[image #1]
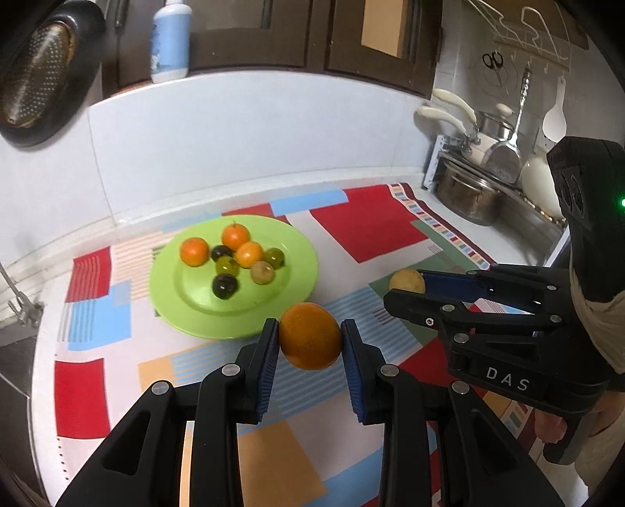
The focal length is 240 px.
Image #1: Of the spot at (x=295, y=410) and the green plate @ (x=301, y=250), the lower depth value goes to the spot at (x=295, y=410).
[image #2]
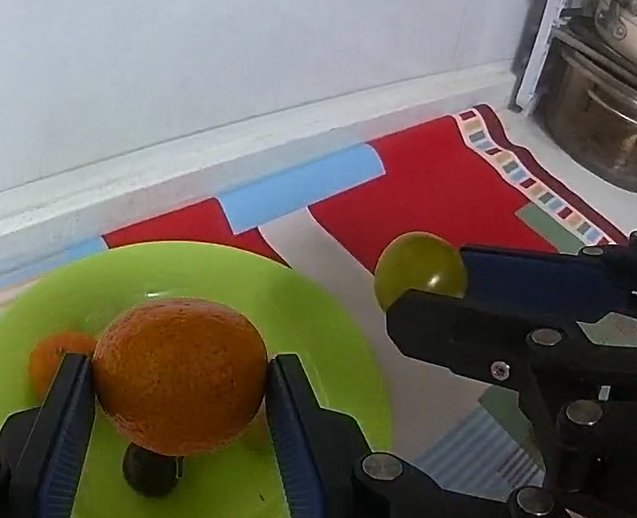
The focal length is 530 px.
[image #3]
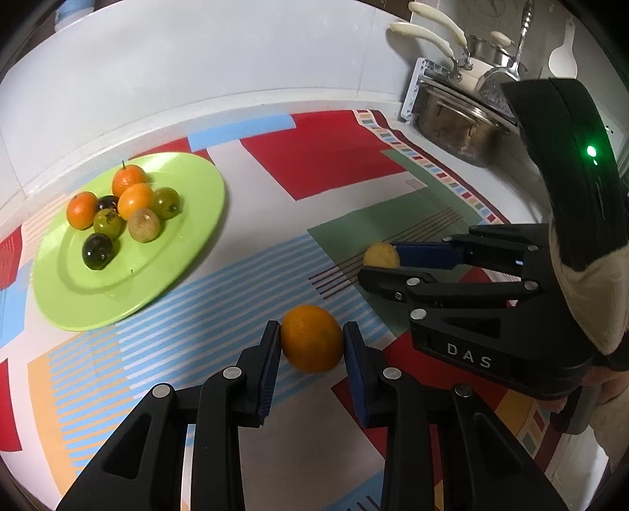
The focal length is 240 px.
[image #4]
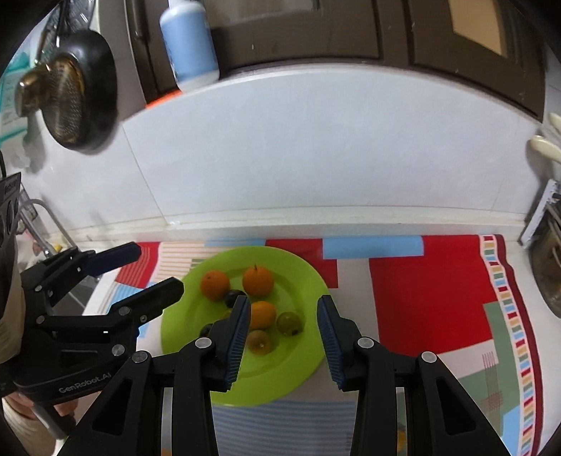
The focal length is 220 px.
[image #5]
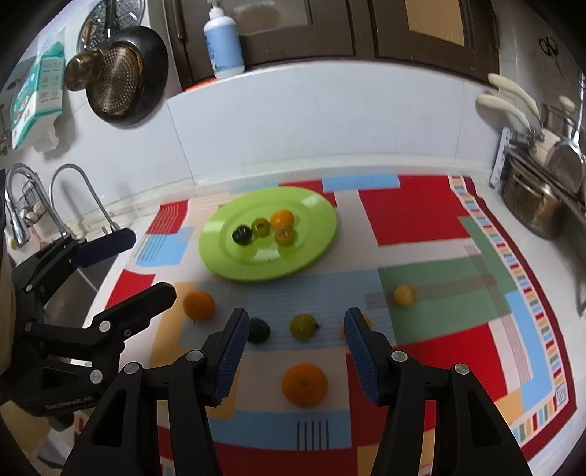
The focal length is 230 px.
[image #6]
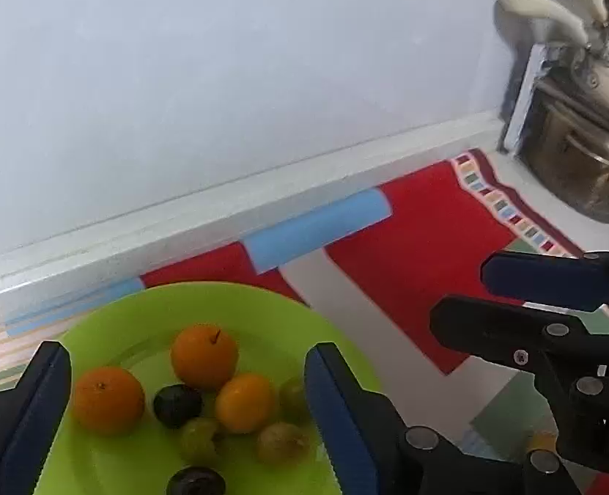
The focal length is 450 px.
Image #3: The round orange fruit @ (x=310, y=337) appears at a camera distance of 11 cm.
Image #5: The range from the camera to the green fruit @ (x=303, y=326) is 22 cm.
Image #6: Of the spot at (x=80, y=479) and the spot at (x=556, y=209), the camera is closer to the spot at (x=80, y=479).
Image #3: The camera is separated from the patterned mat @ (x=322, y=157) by 27 cm.
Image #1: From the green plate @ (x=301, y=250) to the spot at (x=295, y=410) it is 20 cm.
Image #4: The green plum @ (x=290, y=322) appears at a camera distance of 22 cm.
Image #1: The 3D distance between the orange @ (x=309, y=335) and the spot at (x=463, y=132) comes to 59 cm.
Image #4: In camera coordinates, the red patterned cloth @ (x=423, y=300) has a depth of 23 cm.
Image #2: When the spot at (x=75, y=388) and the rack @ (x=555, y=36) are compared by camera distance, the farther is the rack @ (x=555, y=36).
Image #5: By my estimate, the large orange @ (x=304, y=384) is 16 cm from the camera.
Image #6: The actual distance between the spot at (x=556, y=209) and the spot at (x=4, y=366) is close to 60 cm.
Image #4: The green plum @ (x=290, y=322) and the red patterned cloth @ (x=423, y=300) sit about 17 cm from each other.
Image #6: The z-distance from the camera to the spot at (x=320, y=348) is 12 cm.
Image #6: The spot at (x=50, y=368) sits 9 cm from the camera.
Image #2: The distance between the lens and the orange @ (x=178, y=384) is 10 cm.
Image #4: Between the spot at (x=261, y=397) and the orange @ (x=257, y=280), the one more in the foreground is the spot at (x=261, y=397).
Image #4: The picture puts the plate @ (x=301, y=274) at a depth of 27 cm.
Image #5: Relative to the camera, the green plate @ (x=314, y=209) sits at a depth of 36 cm.
